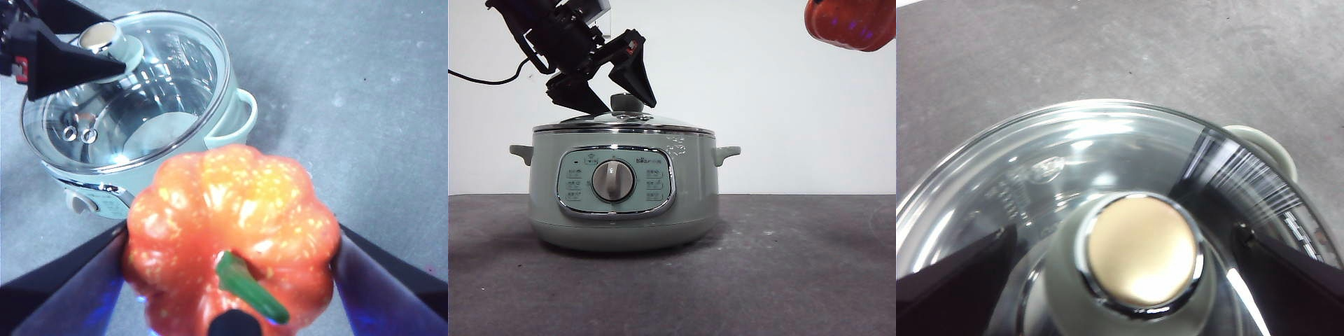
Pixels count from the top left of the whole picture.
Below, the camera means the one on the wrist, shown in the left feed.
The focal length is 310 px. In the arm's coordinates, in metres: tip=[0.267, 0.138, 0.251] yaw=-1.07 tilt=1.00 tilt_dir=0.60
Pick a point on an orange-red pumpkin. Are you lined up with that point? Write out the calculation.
Orange-red pumpkin: at (235, 232)
Where the gripper would land if lowered straight down: (229, 227)
Gap right in the image ≈ 0.007 m
Gap up in the image ≈ -0.017 m
Image right, in the arm's axes = (cos(yaw), sin(yaw)) = (cos(-1.07), sin(-1.07)) = (0.480, -0.877)
Image up, in the arm's axes = (-sin(yaw), cos(yaw)) = (0.877, 0.480)
Move = gap right * image right + gap up * image up = 0.007 * (0.480, -0.877) + (-0.017) * (0.877, 0.480) = (-0.012, -0.014) m
Goal = tip + move = (0.267, 0.138) + (-0.012, -0.014) = (0.255, 0.124) m
Length of the move = sqrt((-0.012)^2 + (-0.014)^2) = 0.018 m
Lined up (within 0.02 m)? 0.018 < 0.02, so yes
